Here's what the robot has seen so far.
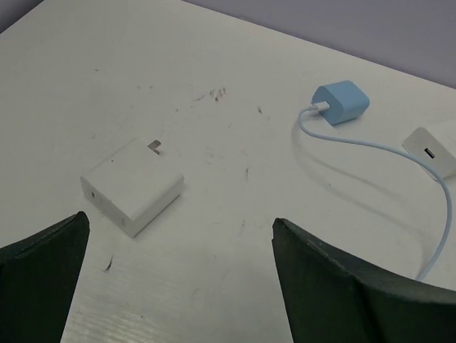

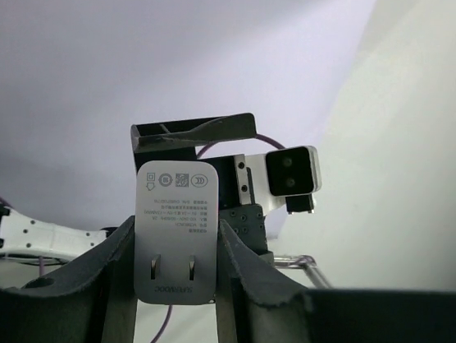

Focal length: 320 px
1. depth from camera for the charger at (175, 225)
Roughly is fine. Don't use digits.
Twelve centimetres
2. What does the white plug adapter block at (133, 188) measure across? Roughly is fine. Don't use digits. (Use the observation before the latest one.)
Six centimetres
